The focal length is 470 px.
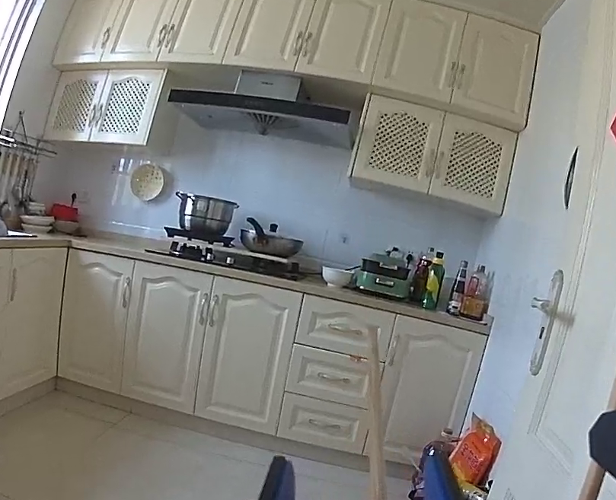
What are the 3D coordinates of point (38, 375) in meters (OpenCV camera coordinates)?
(-1.332, 0.533, 1.956)

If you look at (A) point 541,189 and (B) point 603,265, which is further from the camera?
(A) point 541,189

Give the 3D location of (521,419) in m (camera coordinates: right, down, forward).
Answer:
(0.497, 0.381, 0.956)

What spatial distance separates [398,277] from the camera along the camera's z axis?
2.078 metres

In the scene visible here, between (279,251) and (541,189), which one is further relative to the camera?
(279,251)

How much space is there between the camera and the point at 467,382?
186.8cm

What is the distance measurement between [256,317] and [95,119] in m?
1.493

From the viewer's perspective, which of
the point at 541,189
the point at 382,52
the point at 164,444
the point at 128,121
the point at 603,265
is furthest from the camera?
the point at 128,121

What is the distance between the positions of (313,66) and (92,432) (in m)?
1.924

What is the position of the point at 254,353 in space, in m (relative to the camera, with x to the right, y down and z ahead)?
(-0.235, 0.445, 2.000)

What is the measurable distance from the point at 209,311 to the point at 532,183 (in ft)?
4.842

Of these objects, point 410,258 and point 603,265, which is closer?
point 603,265

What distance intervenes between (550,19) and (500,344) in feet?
5.175

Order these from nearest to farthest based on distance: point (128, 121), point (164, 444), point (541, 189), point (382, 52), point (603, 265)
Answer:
1. point (603, 265)
2. point (541, 189)
3. point (164, 444)
4. point (382, 52)
5. point (128, 121)

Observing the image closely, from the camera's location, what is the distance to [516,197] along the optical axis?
193.2cm

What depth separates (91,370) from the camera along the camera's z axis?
2107 mm

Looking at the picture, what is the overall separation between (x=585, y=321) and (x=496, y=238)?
1.381m

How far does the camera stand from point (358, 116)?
235.7 cm

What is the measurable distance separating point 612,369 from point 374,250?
1791 millimetres

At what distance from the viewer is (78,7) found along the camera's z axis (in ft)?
7.584

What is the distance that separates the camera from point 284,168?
97.32 inches

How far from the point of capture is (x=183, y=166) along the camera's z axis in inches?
100.68

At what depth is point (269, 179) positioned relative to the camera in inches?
97.72
